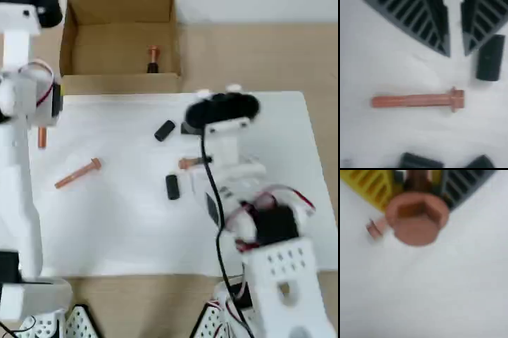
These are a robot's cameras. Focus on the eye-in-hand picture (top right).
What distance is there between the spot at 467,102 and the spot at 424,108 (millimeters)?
That's roughly 68 mm.
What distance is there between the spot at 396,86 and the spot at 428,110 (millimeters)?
That's roughly 69 mm.
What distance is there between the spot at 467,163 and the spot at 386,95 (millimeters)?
That's roughly 164 mm.
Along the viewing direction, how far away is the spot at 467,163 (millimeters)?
Roughly 229 mm from the viewpoint.
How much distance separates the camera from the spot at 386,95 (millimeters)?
Maybe 273 mm.
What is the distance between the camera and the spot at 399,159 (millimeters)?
I'd say 245 mm.
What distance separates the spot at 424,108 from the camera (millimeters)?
About 256 mm.
